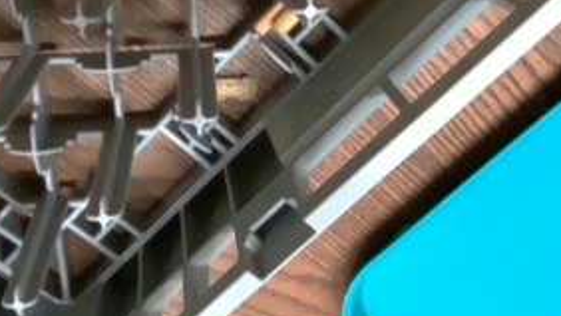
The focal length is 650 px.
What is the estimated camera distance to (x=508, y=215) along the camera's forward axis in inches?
14.81

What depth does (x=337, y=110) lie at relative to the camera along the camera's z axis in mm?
267

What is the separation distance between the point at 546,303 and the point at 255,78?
0.772ft

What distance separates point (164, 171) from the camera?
1.080 ft

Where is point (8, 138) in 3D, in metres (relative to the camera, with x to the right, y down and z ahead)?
(-0.129, -0.009, 0.297)

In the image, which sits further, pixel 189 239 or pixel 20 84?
pixel 189 239

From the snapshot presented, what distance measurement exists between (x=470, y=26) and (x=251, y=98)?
0.112 m

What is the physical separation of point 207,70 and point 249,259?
0.276ft

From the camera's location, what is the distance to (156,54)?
0.292 meters

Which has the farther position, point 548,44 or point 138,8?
point 548,44

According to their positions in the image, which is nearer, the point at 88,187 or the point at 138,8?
the point at 138,8

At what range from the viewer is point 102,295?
32.6cm

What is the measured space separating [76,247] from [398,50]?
7.69 inches

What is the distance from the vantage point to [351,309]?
0.379m

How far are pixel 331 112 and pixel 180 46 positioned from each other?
82mm

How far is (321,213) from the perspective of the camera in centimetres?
23.3

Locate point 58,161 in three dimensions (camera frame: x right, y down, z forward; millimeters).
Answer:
(-111, 2, 316)

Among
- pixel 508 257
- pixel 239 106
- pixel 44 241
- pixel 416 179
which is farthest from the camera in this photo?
pixel 508 257

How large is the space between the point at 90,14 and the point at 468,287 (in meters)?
0.279

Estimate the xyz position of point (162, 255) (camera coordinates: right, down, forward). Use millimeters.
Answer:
(-59, 48, 316)

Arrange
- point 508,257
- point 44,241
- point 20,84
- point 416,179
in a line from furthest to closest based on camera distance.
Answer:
point 508,257 → point 416,179 → point 44,241 → point 20,84

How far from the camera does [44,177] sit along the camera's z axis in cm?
31.9

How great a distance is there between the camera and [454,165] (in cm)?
35.9
